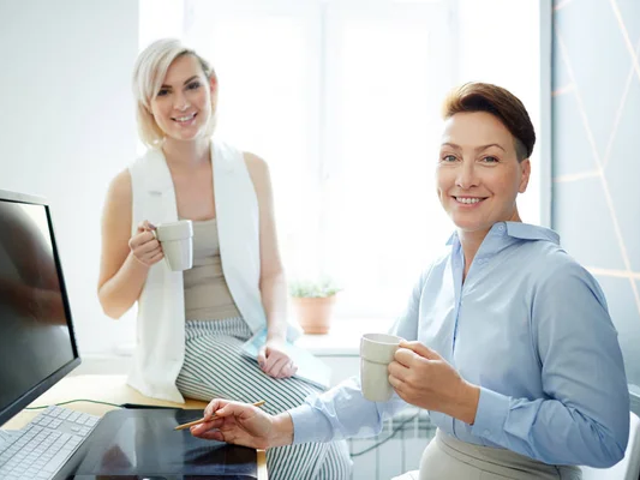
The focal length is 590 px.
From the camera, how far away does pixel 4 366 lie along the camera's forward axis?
89 centimetres

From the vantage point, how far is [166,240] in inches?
56.2

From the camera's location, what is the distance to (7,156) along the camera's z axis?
227 centimetres

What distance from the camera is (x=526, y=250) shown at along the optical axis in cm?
109

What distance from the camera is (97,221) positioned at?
2343mm

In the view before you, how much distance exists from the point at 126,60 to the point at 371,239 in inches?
54.4

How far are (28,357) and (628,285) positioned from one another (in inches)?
57.5

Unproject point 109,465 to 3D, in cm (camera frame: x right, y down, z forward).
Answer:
(-32, 34, 88)

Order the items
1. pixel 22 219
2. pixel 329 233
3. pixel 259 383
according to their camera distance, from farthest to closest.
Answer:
pixel 329 233
pixel 259 383
pixel 22 219

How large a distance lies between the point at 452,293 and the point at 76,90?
1.79 meters

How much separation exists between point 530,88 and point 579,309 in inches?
56.0

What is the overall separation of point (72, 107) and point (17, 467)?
5.76 feet

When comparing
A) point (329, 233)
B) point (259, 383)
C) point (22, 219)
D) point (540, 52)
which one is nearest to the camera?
point (22, 219)

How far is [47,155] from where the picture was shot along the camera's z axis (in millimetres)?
2288

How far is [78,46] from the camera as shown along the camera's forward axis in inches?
89.7

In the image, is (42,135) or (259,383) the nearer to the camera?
(259,383)

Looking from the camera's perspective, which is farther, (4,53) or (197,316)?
(4,53)

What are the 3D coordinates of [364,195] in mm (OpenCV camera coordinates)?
(218, -221, 2887)

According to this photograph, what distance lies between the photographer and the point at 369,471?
93.9 inches

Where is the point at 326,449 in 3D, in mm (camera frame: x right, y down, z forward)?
(15, 531, 1486)

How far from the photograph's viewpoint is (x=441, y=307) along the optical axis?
121cm

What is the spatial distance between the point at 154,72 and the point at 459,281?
107cm

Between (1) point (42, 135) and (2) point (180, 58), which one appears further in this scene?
(1) point (42, 135)
